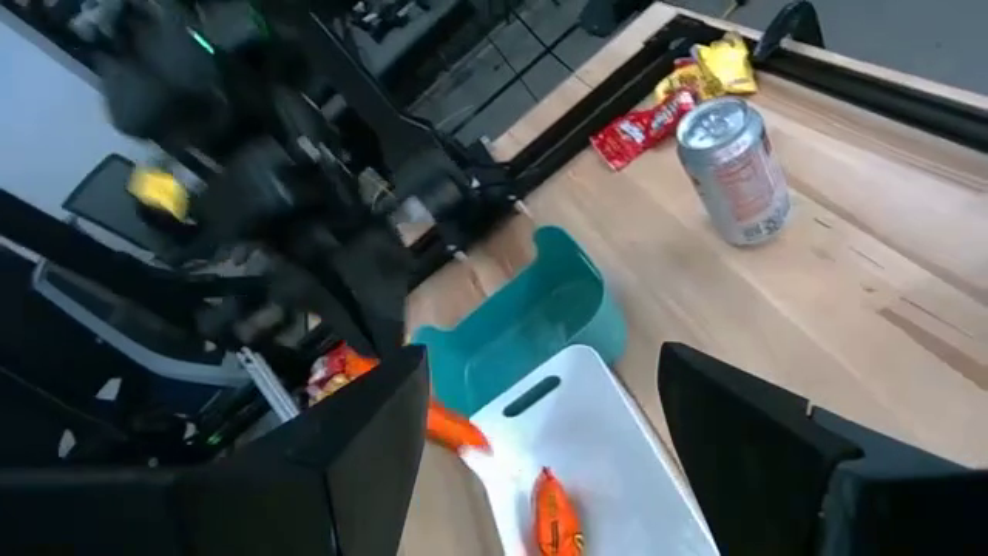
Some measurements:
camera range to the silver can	369 mm.
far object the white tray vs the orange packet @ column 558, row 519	The white tray.
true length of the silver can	126 mm.
